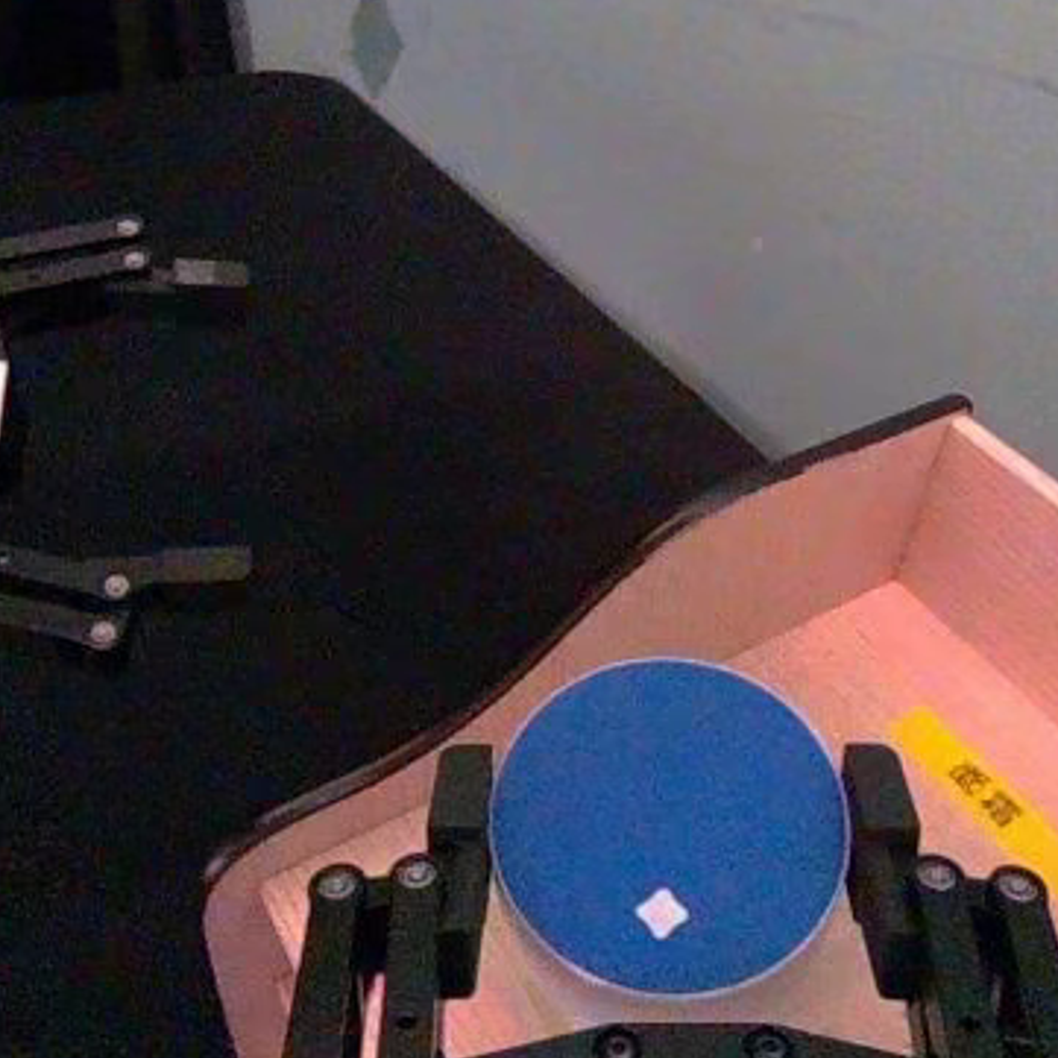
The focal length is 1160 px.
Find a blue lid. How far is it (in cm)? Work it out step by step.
Location: (669, 822)
Edge pixels: (668, 660), (668, 994)
Apparent size = 994 - 660 = 334 px
Physical size ≈ 4.4 cm
Depth = focal length * physical size / apparent size = 1160 * 4.4 / 334 = 15.3 cm
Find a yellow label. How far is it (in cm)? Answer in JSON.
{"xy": [1027, 836], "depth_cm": 24.5}
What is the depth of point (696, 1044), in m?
0.104
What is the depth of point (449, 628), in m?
0.386
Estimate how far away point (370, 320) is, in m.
0.523
